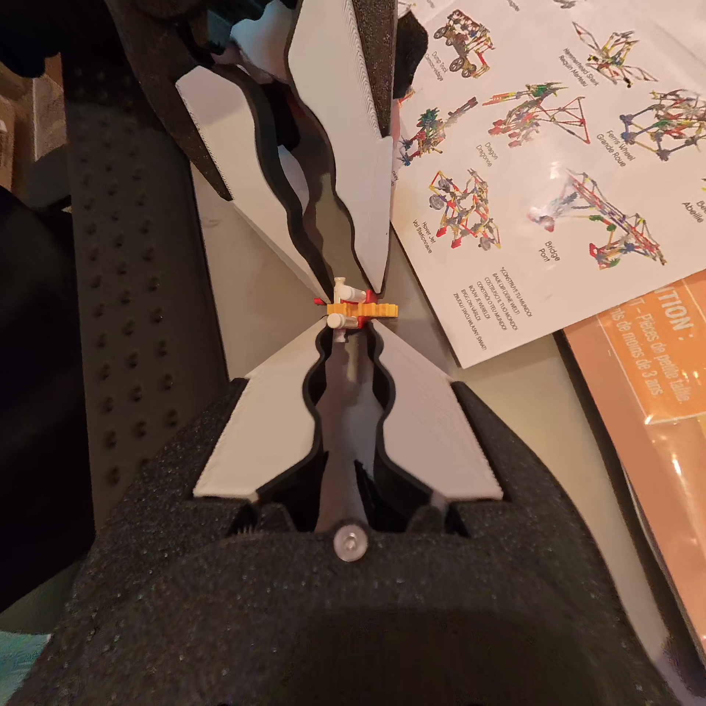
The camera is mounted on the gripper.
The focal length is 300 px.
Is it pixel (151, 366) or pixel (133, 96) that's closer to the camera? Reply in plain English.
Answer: Between pixel (133, 96) and pixel (151, 366), the nearer to the camera turns out to be pixel (151, 366).
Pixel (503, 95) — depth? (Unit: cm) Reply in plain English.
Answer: Along the camera's viewing axis, pixel (503, 95) is 14.9 centimeters out.
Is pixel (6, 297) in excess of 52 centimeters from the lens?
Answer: no
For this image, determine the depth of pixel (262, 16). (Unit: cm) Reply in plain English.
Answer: From the viewpoint of this photo, pixel (262, 16) is 10.9 centimeters away.
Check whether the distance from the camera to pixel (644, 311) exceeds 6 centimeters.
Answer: yes
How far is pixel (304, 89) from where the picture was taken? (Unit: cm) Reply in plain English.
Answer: From the lens, pixel (304, 89) is about 10.3 centimeters away.
